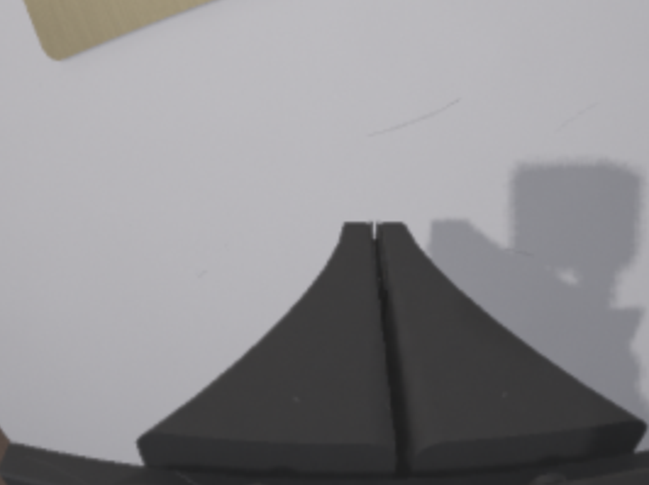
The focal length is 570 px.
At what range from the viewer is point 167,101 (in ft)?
0.71

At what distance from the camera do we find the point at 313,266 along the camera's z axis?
243mm

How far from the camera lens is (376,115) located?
197mm

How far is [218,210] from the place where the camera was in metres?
0.24

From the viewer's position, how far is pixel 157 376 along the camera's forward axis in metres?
0.32

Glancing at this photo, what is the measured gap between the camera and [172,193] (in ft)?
0.79

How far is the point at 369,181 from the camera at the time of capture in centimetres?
21.3

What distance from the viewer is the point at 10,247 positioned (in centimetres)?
30.0
